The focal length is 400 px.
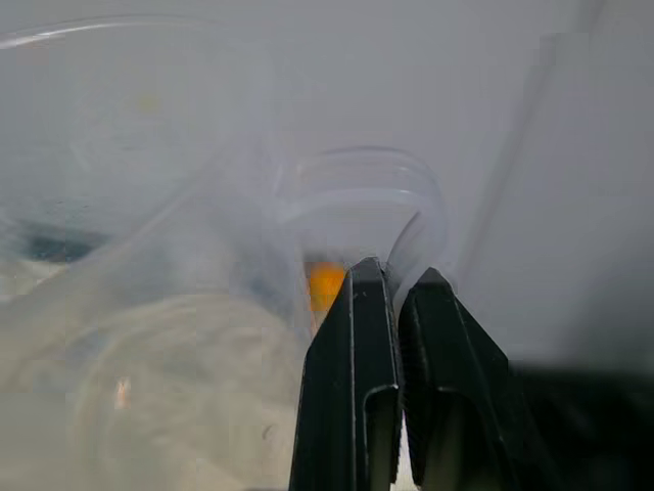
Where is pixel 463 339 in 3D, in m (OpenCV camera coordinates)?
(0.023, 0.015, 0.067)

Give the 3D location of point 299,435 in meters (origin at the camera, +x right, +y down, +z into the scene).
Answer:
(-0.003, 0.028, 0.059)

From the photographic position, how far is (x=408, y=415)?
6.8cm

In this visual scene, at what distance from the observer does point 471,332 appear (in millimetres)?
68

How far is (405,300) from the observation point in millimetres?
76

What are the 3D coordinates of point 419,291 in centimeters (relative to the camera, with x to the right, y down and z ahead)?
(1.7, 0.8, 7.3)

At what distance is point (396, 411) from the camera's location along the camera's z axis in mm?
62

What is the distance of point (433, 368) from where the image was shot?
2.43 inches

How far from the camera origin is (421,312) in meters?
0.071

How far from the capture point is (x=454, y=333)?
0.067m

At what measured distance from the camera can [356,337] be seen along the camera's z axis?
67 mm

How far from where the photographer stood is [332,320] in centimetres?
7.3
